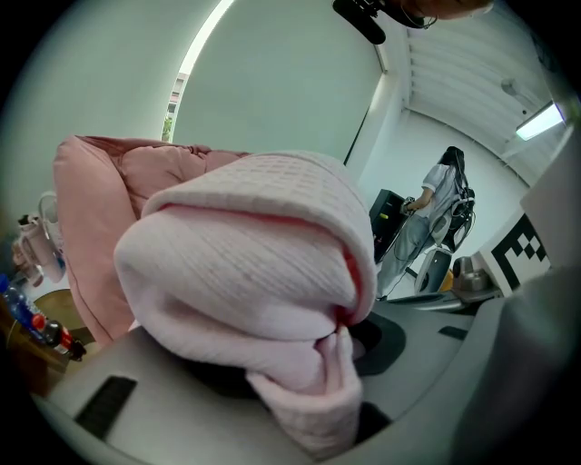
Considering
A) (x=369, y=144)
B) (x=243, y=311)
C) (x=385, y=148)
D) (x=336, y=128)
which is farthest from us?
(x=385, y=148)

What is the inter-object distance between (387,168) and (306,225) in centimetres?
267.8

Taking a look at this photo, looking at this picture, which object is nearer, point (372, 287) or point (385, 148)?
point (372, 287)

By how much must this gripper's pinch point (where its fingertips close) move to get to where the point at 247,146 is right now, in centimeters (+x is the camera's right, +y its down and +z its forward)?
(-23.0, -47.0, 48.7)

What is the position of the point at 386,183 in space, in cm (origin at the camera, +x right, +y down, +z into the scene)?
(159.8, -81.9, 200.1)

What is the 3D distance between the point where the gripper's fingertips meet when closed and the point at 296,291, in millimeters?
58

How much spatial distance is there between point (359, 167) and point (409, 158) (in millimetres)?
1234

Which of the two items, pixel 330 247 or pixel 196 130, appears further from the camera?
pixel 196 130

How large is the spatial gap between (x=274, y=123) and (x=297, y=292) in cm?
83.5

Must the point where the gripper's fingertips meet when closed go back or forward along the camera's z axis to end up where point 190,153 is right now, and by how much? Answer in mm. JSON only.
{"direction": "forward", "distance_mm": 148}

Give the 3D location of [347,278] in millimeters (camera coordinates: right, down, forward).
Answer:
(27, 24, 64)

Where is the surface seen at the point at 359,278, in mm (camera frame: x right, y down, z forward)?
(37, 26, 69)

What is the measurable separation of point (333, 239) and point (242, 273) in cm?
4.4

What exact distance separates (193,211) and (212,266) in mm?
32

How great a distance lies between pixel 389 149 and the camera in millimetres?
1820

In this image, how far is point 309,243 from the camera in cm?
6.1

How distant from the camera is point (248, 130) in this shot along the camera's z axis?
55.0cm

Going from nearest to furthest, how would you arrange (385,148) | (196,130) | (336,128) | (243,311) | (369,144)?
(243,311)
(196,130)
(336,128)
(369,144)
(385,148)

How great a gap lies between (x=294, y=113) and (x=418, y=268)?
111.74 inches

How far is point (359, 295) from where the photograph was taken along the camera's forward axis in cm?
7.0

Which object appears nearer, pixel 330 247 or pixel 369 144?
pixel 330 247

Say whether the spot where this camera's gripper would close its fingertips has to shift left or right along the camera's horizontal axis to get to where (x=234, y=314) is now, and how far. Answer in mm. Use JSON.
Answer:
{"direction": "left", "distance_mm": 34}

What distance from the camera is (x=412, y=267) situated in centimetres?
190.3

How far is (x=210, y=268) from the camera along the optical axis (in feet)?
0.17

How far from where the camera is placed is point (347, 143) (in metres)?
1.30

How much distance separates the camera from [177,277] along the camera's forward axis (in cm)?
5.0

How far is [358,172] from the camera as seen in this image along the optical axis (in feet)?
4.86
